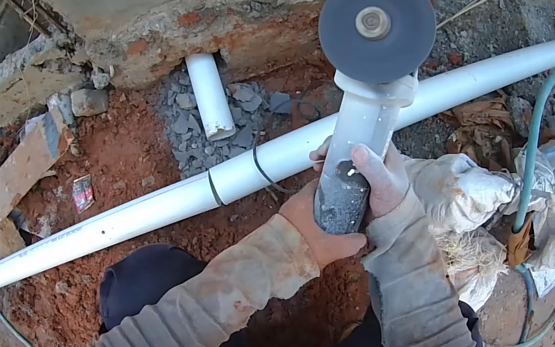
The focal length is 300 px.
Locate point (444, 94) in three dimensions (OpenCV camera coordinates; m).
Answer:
(0.405, -0.203, 0.638)

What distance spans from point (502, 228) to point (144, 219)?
95.3 cm

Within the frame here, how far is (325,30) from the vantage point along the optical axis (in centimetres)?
24.6

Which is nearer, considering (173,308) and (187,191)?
(173,308)

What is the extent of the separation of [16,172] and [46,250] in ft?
0.961

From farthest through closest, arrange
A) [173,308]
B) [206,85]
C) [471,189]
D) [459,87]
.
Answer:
1. [206,85]
2. [459,87]
3. [471,189]
4. [173,308]

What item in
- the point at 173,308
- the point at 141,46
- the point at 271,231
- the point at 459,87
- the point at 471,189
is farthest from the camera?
the point at 141,46

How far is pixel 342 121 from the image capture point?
275mm

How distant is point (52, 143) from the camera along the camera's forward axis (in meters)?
0.726

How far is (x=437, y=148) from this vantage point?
0.699 meters

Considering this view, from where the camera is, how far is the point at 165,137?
0.923 meters

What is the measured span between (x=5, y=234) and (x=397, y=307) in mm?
1139

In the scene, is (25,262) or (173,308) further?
(25,262)

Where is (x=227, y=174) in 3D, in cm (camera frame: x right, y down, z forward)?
(-10.3, 0.2, 61.9)

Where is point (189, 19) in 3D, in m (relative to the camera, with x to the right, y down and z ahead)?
(-0.217, -0.389, 0.658)

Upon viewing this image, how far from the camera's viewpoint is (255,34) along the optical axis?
79.8 cm

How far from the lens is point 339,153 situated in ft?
0.913

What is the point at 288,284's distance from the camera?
0.275 meters

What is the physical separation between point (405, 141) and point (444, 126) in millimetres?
126

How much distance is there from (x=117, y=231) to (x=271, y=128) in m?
0.569

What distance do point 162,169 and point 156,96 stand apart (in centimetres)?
25.6

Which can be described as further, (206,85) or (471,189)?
(206,85)

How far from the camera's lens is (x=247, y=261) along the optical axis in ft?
0.902
